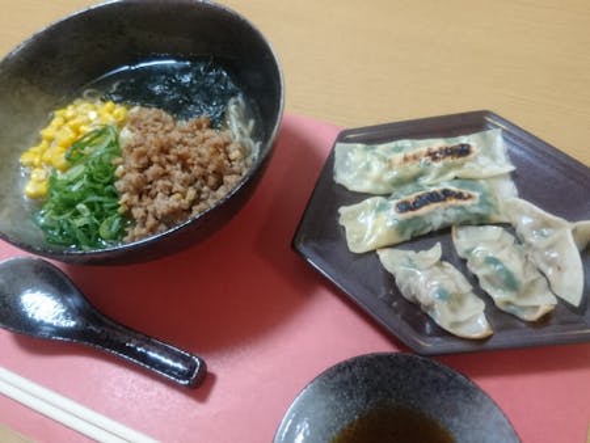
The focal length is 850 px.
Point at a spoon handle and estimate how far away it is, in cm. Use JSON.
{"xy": [146, 351], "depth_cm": 44.8}
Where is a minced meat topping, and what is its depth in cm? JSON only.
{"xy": [173, 169], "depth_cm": 47.8}
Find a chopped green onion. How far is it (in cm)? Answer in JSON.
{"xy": [85, 195], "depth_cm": 48.5}
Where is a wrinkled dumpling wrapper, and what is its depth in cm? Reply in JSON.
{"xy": [420, 161], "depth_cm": 50.5}
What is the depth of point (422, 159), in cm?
50.5
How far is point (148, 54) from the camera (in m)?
0.556
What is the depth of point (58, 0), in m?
0.663
